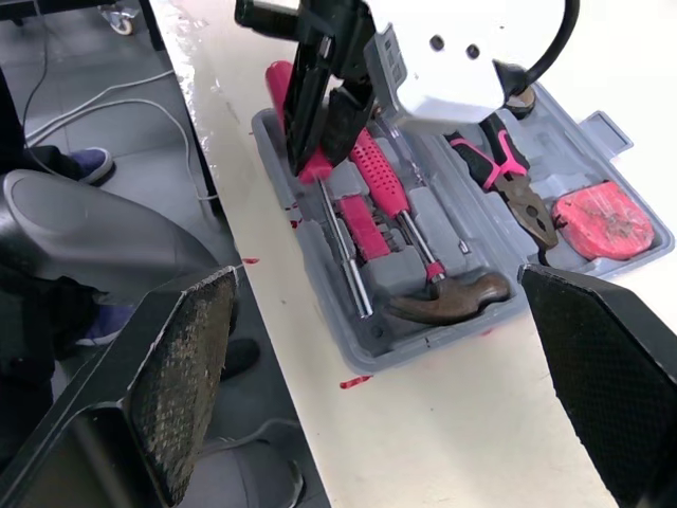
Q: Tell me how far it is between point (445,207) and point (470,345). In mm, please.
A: Approx. 93 mm.
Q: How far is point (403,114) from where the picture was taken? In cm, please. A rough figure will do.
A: Approx. 15 cm.
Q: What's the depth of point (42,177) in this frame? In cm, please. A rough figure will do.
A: Approx. 34 cm.
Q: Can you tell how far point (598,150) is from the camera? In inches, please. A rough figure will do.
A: Approx. 12 in.
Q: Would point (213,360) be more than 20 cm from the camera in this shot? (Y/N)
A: N.
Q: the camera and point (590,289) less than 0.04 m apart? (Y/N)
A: N.
